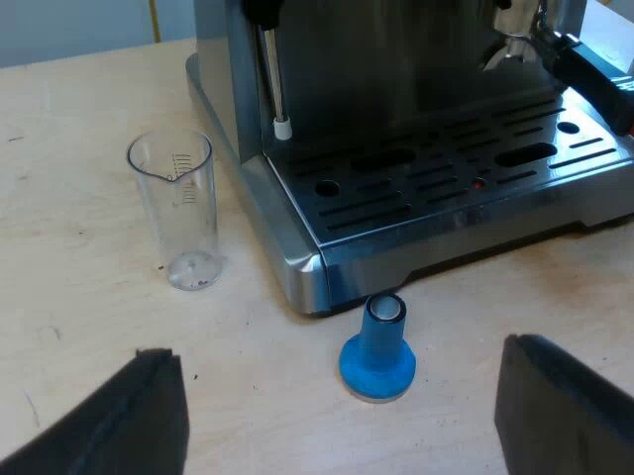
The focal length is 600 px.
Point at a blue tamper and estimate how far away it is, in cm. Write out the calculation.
Position in the image: (377, 351)
Edges: (343, 346), (410, 346)
Size in pixels = 410 - 343 = 67 px
Actual size: about 4.5 cm
Depth = focal length * actual size / size in pixels = 600 * 4.5 / 67 = 40.3 cm
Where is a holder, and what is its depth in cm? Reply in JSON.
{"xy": [585, 74], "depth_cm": 37.5}
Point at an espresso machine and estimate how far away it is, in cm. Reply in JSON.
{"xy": [396, 148], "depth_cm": 48.5}
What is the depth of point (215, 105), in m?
0.508
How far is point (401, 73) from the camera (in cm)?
47.4
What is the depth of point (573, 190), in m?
0.460
